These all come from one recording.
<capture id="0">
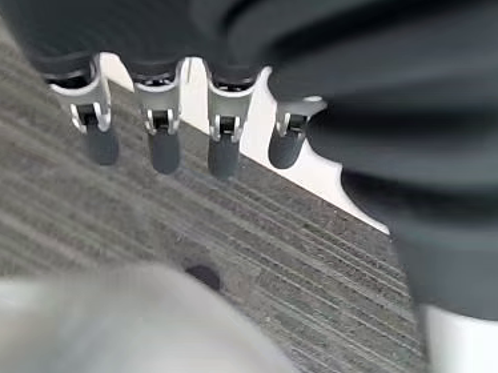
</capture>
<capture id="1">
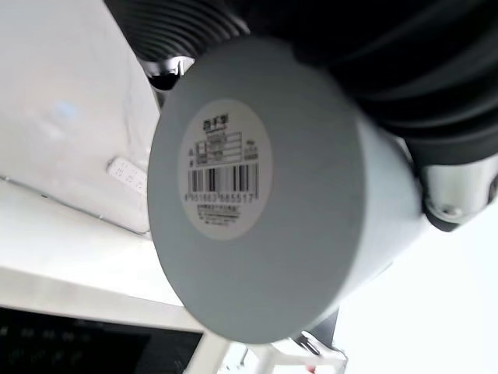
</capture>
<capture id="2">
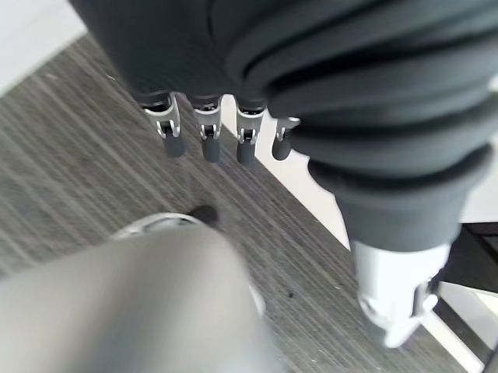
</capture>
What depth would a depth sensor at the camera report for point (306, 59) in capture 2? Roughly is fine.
roughly 0.07 m
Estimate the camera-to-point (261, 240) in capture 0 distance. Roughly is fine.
roughly 0.63 m
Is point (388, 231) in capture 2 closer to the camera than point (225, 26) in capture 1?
no
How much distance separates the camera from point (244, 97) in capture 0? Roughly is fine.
roughly 0.15 m
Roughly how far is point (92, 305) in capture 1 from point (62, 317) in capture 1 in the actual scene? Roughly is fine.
roughly 0.05 m
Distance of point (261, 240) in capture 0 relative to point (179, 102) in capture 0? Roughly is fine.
roughly 0.50 m
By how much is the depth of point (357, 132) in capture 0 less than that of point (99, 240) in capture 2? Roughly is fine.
0.51 m
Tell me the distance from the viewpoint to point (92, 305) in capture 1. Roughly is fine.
roughly 0.32 m
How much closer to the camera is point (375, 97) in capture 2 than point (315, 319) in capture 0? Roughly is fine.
0.53 m
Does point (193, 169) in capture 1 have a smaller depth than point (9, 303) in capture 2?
yes
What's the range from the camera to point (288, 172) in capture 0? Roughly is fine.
roughly 0.64 m
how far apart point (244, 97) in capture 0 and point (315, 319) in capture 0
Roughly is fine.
roughly 0.52 m
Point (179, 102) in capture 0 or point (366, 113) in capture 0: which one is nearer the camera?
point (366, 113) in capture 0
